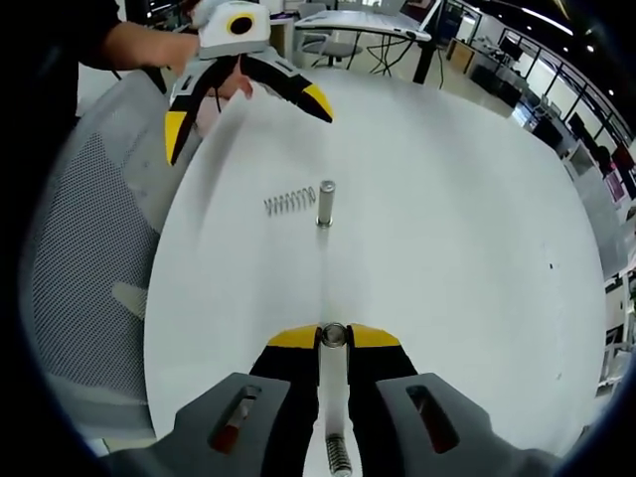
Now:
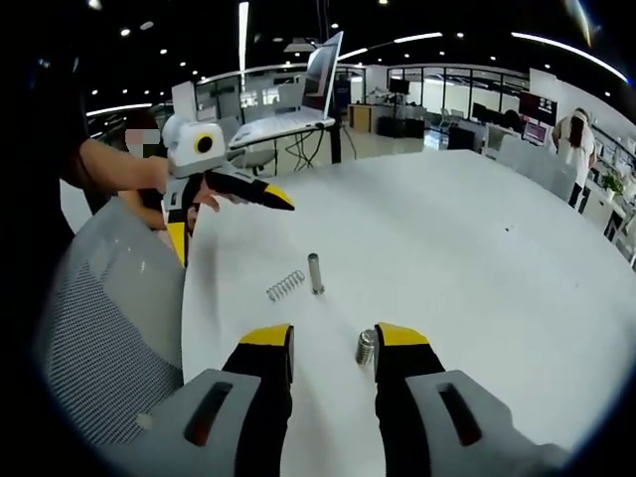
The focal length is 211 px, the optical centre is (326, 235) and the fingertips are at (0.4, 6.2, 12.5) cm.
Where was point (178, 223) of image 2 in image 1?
[179, 112]
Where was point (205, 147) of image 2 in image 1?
[241, 29]
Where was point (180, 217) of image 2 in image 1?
[186, 104]
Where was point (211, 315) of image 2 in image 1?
[201, 208]
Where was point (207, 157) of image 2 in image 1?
[242, 40]
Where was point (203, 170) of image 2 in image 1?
[236, 53]
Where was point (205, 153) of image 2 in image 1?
[240, 35]
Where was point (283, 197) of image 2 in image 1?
[323, 104]
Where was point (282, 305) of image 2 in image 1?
[277, 223]
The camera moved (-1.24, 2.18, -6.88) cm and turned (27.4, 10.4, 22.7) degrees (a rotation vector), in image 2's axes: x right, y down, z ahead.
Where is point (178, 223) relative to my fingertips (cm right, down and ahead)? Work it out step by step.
In image 1: (179, 112)
Lens distortion: too large to triangulate
Depth ≈ 17.6 cm
Right of the camera ≈ -15.1 cm
Down from the camera ≈ -1.2 cm
Offset = (right, down, depth) − fingertips = (-15.1, -1.2, 17.6) − (0.4, 6.2, 12.5) = (-15.5, -7.4, 5.1) cm
Would closing now pinch that exact spot? no
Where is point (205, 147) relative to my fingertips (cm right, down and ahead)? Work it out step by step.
In image 1: (241, 29)
Lens distortion: too large to triangulate
Depth ≈ 19.8 cm
Right of the camera ≈ -14.0 cm
Down from the camera ≈ -10.1 cm
Offset = (right, down, depth) − fingertips = (-14.0, -10.1, 19.8) − (0.4, 6.2, 12.5) = (-14.4, -16.3, 7.3) cm
Would closing now pinch that exact spot? no
